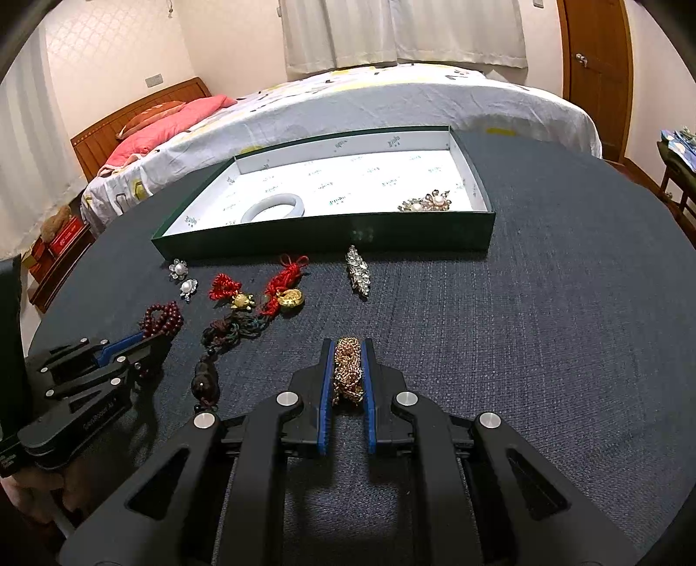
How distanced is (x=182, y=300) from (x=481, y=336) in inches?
9.39

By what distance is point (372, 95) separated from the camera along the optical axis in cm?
45.9

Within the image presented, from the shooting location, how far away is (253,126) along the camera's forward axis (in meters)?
0.56

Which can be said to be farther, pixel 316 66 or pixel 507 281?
pixel 316 66

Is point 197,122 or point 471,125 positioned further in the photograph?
point 197,122

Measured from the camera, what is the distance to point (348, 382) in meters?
0.12

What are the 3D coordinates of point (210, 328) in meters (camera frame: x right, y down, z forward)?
(-0.098, 0.033, 0.170)

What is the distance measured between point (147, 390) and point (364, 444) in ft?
0.54

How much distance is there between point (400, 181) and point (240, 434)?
26.8 centimetres

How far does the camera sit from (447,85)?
15.96 inches

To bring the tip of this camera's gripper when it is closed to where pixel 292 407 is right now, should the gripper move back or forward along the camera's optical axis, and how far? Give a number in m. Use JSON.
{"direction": "back", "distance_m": 0.055}

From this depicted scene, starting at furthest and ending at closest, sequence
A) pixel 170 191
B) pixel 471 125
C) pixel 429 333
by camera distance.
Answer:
pixel 170 191 > pixel 471 125 > pixel 429 333

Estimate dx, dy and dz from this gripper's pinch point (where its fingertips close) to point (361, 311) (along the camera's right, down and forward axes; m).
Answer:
(0.007, -0.017, 0.038)

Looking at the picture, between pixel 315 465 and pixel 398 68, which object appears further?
pixel 398 68

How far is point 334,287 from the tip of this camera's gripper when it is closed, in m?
0.07

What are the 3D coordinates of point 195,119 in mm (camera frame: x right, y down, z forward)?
(-857, -903, 1126)

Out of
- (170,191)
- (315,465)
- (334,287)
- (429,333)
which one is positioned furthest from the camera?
(170,191)

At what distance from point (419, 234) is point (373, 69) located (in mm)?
1748

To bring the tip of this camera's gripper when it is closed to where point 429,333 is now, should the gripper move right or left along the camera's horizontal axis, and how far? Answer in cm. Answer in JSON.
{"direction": "right", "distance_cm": 4.5}

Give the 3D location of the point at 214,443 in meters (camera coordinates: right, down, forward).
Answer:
(-0.037, 0.045, 0.057)

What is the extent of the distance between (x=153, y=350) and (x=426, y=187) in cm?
28.0

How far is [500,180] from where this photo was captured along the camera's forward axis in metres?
0.25

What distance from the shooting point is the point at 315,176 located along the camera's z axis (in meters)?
0.32

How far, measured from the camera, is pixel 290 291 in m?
0.18

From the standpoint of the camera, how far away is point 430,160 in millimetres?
295

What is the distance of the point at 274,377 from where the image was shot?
145 mm

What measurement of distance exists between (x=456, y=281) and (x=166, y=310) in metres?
0.22
